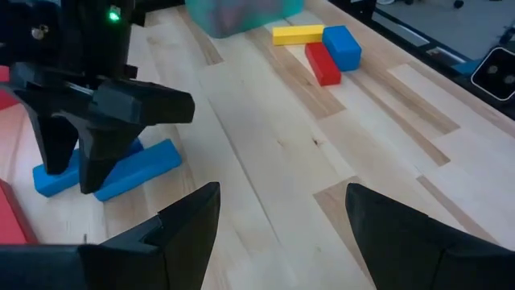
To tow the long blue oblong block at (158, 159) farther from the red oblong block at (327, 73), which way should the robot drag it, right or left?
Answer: left
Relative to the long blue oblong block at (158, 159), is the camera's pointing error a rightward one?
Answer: yes
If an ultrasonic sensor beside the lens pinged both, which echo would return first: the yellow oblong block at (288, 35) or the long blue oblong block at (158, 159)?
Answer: the long blue oblong block
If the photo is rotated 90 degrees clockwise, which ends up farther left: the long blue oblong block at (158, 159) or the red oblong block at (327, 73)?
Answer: the long blue oblong block
